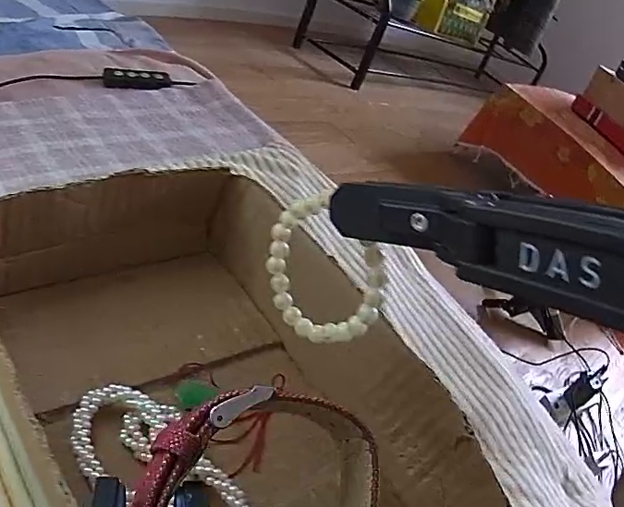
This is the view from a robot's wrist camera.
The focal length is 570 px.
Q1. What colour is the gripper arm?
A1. Black

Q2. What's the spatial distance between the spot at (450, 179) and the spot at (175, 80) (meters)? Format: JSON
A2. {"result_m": 1.138}

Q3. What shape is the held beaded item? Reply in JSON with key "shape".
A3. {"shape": "ring"}

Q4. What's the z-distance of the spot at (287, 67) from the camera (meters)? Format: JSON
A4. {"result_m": 1.769}

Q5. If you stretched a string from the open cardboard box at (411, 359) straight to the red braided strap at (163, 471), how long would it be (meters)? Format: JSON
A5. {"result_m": 0.185}

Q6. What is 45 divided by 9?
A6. 45 divided by 9 is 5.

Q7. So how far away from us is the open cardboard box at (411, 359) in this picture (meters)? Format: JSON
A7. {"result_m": 0.276}

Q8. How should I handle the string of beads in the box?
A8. Lift it gently without tugging, so the string doesn't snap or tangle.

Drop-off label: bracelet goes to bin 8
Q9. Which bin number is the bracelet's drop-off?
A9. The bracelet's drop-off is bin 8.

